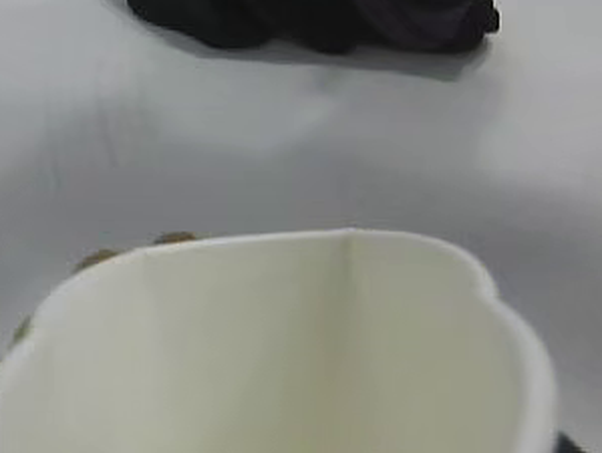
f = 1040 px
* **depth of the point at (462, 141):** 11.3 inches
* **point-to-point distance the point at (309, 123)–the point at (462, 141):** 1.7 inches
* **straight-line distance the point at (17, 95) to the point at (375, 79):** 4.0 inches
* **the point at (196, 29) depth (from camera):** 12.1 inches
* **viewer distance to the point at (17, 95):** 11.6 inches
* **the point at (309, 123) camera range:** 11.4 inches
